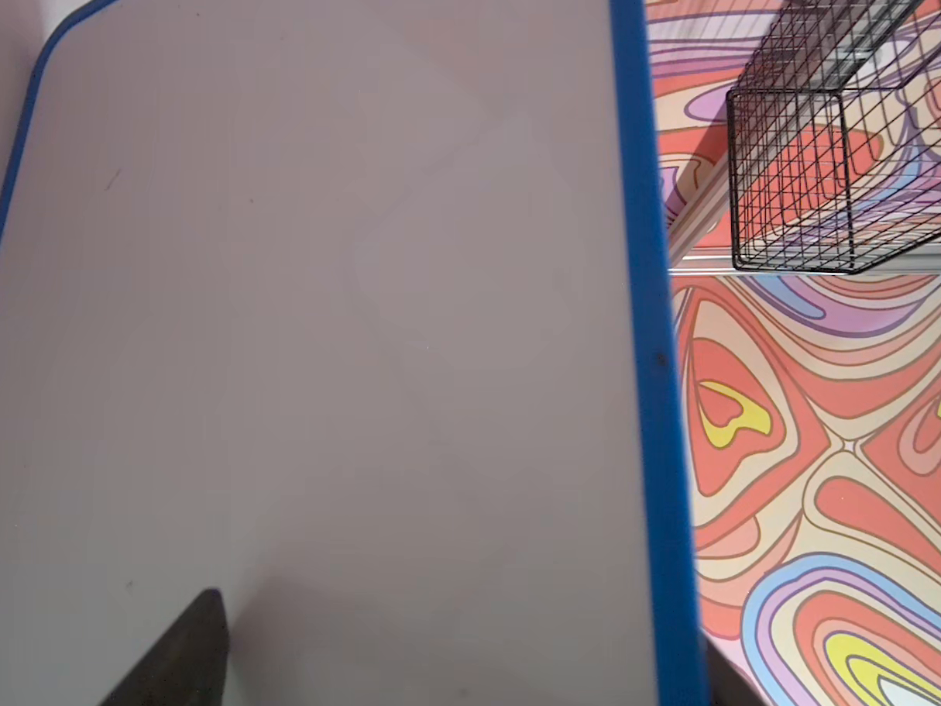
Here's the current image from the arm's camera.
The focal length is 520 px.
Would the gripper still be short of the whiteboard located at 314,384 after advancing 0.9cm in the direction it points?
yes
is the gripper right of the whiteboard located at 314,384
yes
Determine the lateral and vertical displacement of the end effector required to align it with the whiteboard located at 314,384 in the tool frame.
1.8cm left, 3.5cm up
